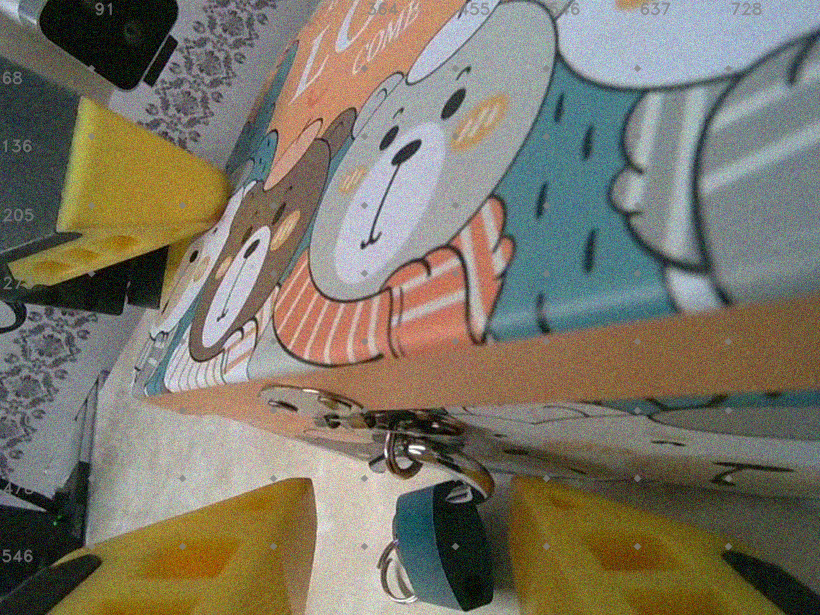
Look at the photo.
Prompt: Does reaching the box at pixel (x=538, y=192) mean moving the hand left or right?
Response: right

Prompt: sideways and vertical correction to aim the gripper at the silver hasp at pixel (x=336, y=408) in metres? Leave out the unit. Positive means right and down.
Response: [-0.012, -0.027]

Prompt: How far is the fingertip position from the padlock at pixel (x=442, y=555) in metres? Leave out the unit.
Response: 0.014

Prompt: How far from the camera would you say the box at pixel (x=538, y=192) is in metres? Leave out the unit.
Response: 0.042

